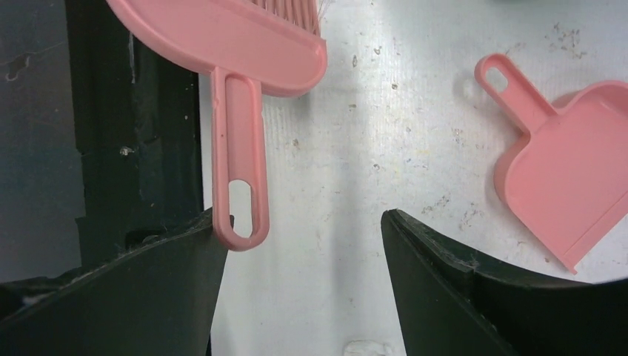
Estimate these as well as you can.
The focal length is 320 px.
The separation between the fingertips and the pink dustpan located at (561, 170) measures 11.0 in.
The left/right gap between the gripper fingers and the thin pink handle located at (238, 151) measures 1.1 in to the left.
The lateral move that lines the hand up with the pink brush located at (229, 38) is 1.4 in to the left.
